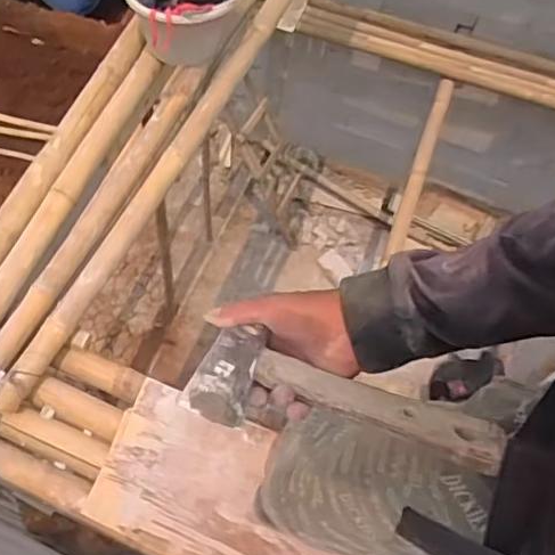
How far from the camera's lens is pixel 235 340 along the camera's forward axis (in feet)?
1.748

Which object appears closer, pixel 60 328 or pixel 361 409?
pixel 361 409

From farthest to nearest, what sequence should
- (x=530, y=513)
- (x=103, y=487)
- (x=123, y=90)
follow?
(x=123, y=90) → (x=103, y=487) → (x=530, y=513)

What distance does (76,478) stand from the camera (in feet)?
4.052

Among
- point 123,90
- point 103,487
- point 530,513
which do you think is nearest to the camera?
point 530,513

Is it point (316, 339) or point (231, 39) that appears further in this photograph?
point (231, 39)

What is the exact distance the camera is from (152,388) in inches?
51.99

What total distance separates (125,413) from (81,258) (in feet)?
1.185

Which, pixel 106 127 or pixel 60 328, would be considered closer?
pixel 60 328

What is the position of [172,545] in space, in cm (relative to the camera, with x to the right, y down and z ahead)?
(-19.8, 49.7, 118.4)

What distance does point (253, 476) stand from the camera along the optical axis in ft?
4.187

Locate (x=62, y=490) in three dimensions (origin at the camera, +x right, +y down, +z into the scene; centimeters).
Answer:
(-42.3, 41.8, 121.1)

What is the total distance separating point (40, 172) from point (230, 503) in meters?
0.851

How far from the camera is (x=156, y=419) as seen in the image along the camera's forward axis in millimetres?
1292

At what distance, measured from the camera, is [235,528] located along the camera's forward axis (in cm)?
121.2

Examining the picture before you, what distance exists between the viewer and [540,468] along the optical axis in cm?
46.4

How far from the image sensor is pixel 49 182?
145.5 centimetres

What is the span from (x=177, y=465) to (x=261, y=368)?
0.809m

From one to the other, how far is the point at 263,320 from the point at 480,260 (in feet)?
0.559

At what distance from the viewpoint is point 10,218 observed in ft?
4.569

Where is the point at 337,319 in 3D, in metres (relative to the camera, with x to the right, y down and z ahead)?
(0.045, 0.033, 0.512)

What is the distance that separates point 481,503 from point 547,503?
0.118m

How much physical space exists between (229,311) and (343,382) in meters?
0.107
